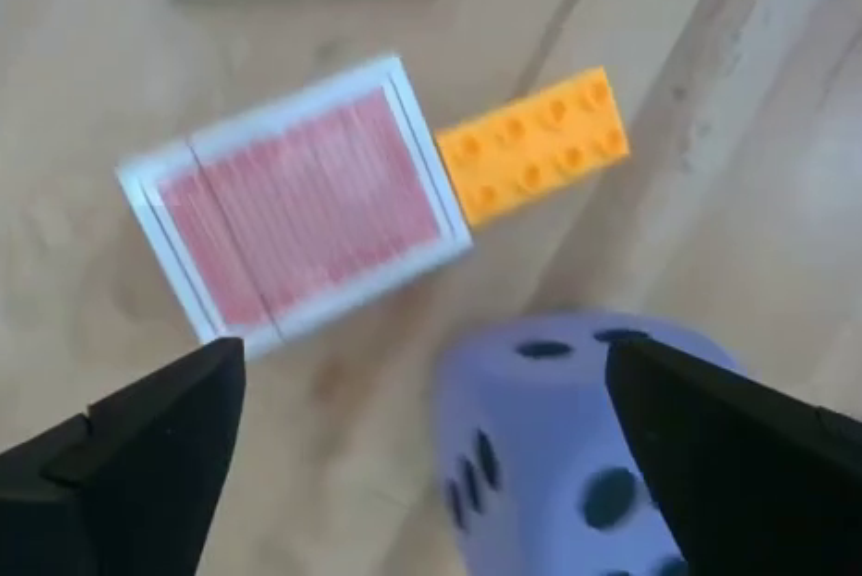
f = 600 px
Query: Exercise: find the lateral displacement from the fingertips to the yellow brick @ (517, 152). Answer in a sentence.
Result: It comes to 0.038 m right.
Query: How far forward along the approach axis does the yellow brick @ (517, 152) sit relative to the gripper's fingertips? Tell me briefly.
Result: About 0.097 m, forward only.
